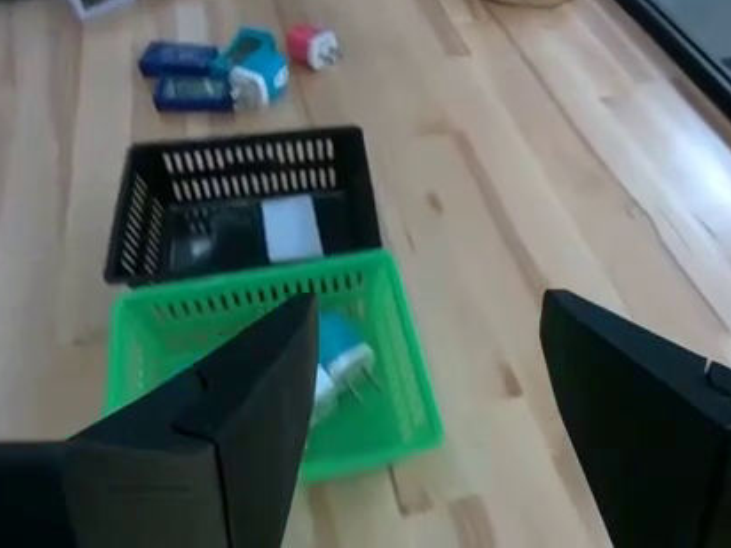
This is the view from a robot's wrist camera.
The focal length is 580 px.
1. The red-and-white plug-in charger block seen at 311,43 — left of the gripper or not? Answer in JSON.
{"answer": true}
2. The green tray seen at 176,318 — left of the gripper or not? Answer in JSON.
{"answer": true}
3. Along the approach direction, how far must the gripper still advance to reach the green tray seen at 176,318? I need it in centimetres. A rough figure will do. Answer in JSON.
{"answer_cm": 19}
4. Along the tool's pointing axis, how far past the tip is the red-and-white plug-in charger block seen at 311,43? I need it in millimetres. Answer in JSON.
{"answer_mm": 429}
